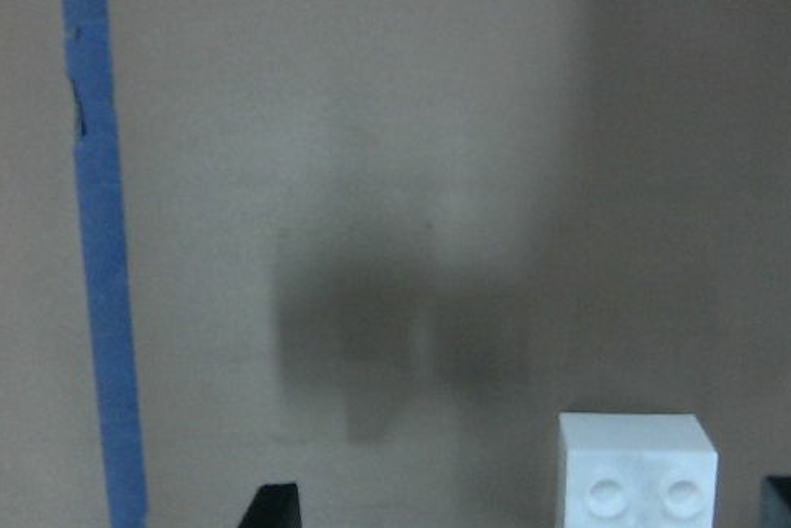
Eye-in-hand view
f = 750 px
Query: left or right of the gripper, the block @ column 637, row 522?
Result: right
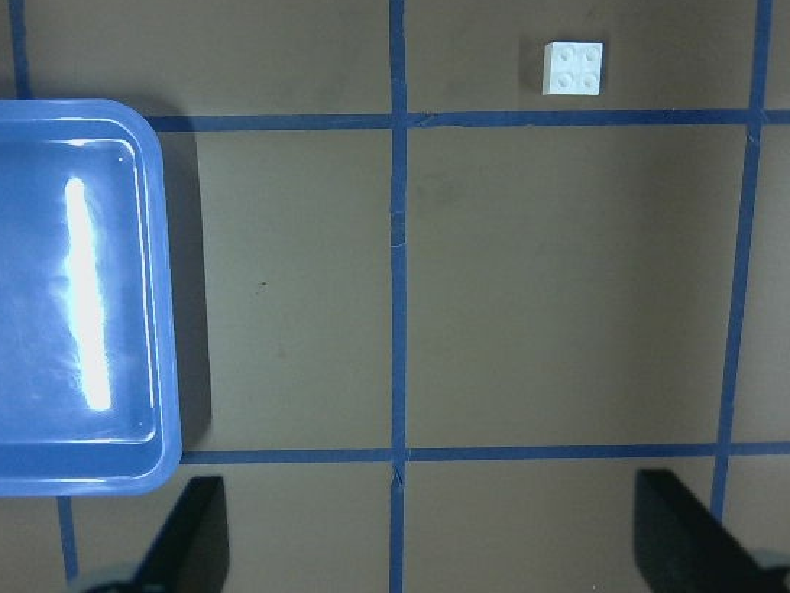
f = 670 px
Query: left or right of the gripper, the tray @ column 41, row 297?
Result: left
